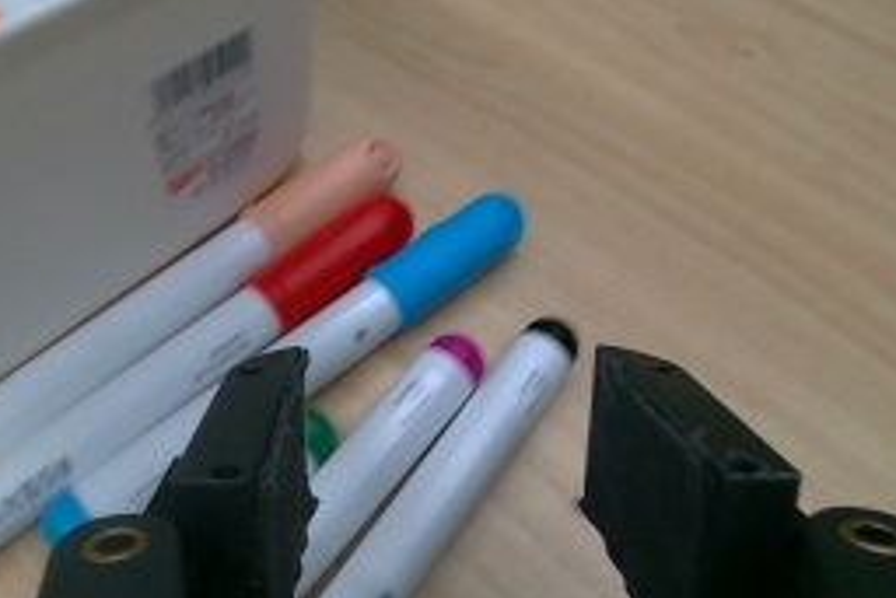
(1) Answer down or up: on screen, which way is the blue cap at pixel (467, 239) from the barcode label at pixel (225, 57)?
Solution: Down.
(2) In relation to the blue cap at pixel (467, 239), is the barcode label right or left in the image?
Solution: Left.
(3) Is the blue cap at pixel (467, 239) too broad to fit between fingers with a 4 cm opening? Write 1 for yes and 0 for no.
Solution: 0
